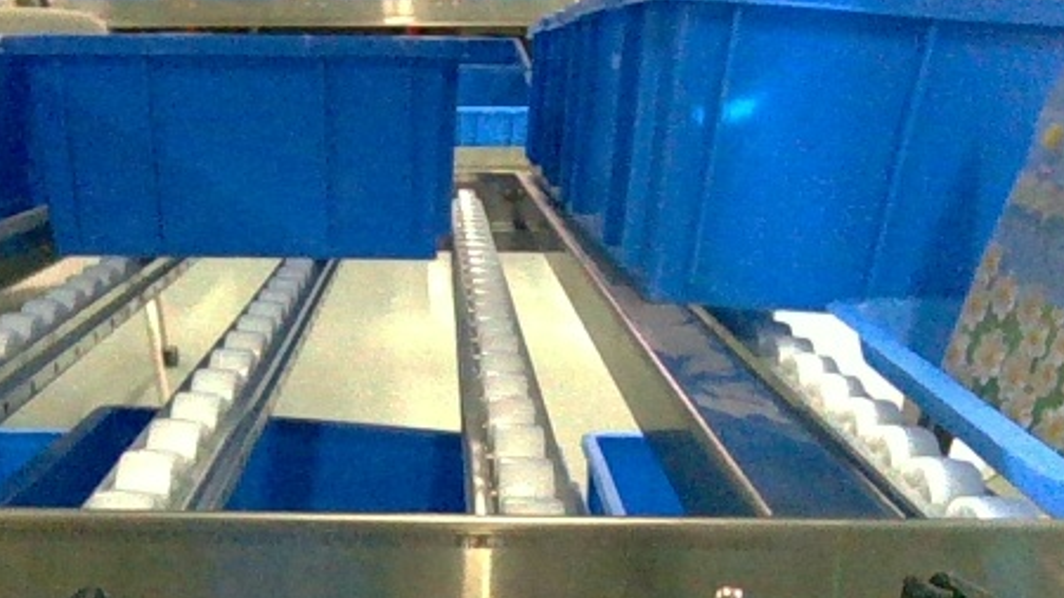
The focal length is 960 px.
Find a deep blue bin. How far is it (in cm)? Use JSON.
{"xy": [306, 145], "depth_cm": 71.7}
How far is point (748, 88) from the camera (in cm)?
48.4
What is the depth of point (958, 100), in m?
0.486
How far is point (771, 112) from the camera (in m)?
0.489
